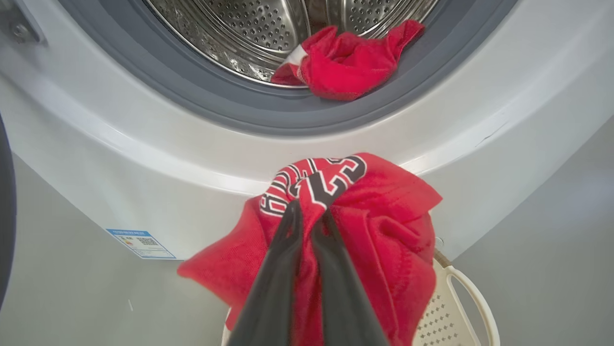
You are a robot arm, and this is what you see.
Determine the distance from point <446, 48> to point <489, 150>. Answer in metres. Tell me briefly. ~0.116 m
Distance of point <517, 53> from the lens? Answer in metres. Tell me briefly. Around 0.177 m.
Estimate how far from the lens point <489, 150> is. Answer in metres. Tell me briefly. 0.230 m, roughly.
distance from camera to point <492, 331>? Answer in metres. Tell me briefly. Around 0.257 m.
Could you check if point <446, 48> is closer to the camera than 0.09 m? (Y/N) N
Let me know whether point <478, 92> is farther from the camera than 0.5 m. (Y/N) N
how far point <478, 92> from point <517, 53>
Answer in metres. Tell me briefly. It comes to 0.037 m.
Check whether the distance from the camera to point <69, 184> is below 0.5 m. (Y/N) Y
